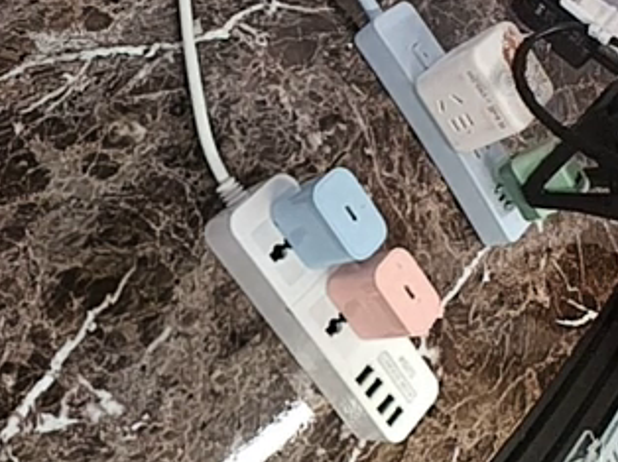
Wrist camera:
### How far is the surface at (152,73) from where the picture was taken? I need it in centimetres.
35

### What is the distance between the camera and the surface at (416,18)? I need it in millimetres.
436

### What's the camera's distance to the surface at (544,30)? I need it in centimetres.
34

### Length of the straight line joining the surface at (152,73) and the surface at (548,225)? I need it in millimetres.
322

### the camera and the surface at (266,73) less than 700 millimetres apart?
Yes.

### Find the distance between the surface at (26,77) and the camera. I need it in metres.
0.32

